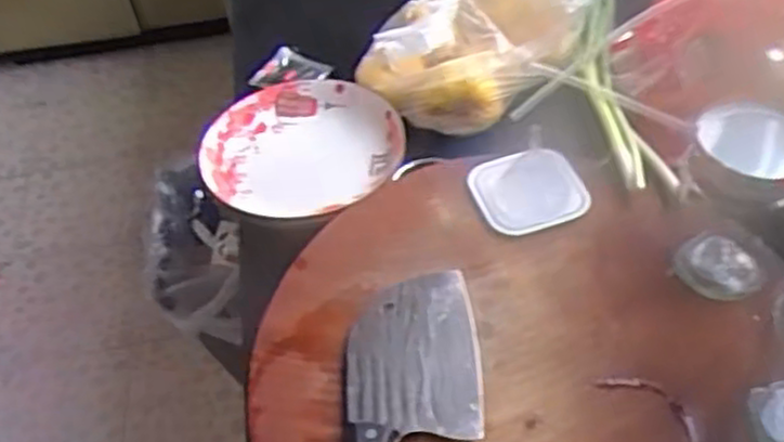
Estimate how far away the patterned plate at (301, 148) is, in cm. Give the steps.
Edges: (198, 165), (406, 135)
Actual size ≈ 21.8 cm
Apparent size = sqrt((406 - 198)^2 + (165 - 135)^2) = 210 px
Focal length ≈ 810 px
Distance = focal length * actual size / apparent size = 810 * 21.8 / 210 = 84.1 cm
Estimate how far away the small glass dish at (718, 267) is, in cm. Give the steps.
Edges: (672, 269), (763, 269)
Actual size ≈ 7.2 cm
Apparent size = 763 - 672 = 91 px
Distance = focal length * actual size / apparent size = 810 * 7.2 / 91 = 64.1 cm
